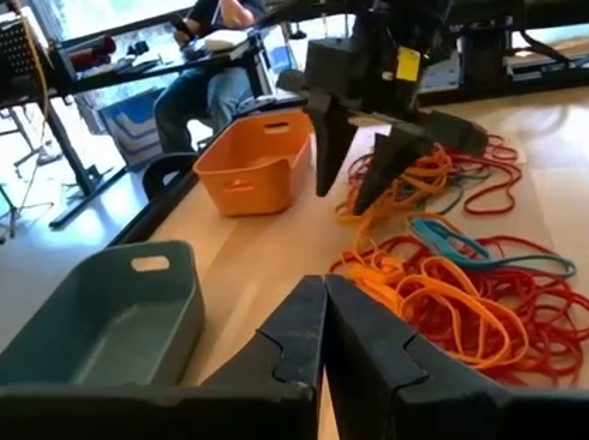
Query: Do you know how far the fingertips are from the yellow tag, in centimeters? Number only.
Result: 26.5
